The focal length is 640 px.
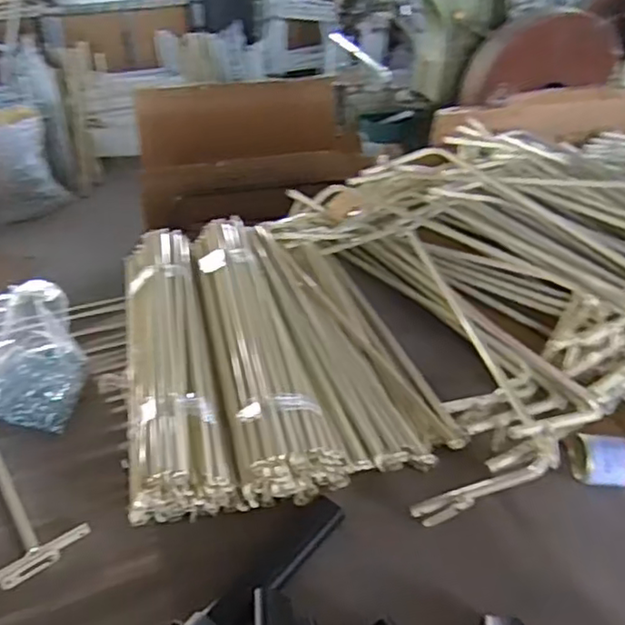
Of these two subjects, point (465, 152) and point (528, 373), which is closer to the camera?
point (528, 373)

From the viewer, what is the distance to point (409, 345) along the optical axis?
125.0cm

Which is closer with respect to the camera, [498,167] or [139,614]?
[139,614]

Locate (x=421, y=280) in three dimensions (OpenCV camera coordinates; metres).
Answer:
(0.210, -0.062, 1.254)

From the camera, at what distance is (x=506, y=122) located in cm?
178.9

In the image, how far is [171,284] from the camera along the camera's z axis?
3.878 feet

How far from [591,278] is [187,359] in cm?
72.0

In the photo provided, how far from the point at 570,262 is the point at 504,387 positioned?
1.270 feet

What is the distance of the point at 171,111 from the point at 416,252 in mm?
1552

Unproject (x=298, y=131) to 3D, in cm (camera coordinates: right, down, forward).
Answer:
(-5.7, -71.8, 255.4)

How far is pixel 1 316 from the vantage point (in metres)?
1.125

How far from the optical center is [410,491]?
0.905m

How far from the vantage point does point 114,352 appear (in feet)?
3.773

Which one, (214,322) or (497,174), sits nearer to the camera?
(214,322)

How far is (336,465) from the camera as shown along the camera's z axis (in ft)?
2.898

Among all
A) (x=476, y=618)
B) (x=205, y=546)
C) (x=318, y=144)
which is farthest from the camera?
(x=318, y=144)

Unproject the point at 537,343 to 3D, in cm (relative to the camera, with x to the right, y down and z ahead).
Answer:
(38.1, 5.3, 111.8)

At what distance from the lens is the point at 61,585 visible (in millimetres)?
790

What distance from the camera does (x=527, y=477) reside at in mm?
866

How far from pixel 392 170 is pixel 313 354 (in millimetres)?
626

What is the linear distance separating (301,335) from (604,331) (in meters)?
0.486

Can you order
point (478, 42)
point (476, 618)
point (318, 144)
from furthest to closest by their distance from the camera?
point (318, 144)
point (478, 42)
point (476, 618)

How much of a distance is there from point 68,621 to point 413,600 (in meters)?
0.412
